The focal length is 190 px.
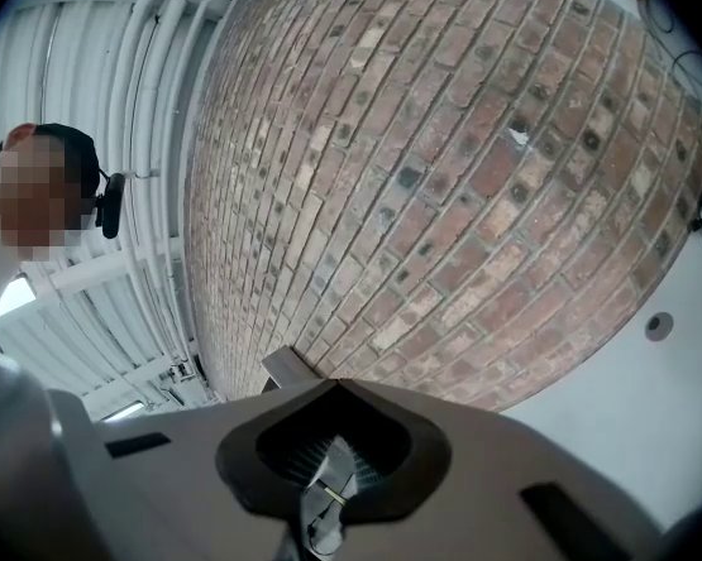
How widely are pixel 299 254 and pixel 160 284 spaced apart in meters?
1.532

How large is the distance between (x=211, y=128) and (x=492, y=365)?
1.297 m

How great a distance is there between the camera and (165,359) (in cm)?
207.2

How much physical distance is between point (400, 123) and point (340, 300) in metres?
0.418

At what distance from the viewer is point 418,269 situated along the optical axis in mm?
374

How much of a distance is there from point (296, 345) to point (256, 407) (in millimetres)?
663

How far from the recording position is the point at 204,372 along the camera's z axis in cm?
276.3

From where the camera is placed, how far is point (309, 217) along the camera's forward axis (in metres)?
0.474

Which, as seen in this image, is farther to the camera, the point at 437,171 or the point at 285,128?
the point at 285,128

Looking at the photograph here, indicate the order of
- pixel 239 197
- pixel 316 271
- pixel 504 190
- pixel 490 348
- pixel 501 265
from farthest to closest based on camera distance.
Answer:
1. pixel 239 197
2. pixel 316 271
3. pixel 490 348
4. pixel 501 265
5. pixel 504 190

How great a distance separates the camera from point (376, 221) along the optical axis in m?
0.390

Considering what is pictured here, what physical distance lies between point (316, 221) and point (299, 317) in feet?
1.065

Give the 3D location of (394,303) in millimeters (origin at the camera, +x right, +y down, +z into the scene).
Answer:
(96, 52, 423)

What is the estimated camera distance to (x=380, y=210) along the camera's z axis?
1.240 feet

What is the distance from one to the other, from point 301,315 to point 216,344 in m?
1.373

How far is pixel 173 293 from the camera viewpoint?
4.265 feet

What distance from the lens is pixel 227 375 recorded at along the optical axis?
1612 millimetres

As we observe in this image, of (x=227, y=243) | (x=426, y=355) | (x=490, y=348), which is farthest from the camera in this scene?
(x=227, y=243)

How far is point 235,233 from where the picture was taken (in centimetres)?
68.7

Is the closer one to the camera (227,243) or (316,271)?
(316,271)

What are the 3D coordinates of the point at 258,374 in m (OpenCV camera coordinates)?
(-0.567, 0.585, 1.031)

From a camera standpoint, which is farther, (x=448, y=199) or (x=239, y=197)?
(x=239, y=197)

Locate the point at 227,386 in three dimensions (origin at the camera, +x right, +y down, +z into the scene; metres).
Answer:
(-1.477, 1.270, 1.848)
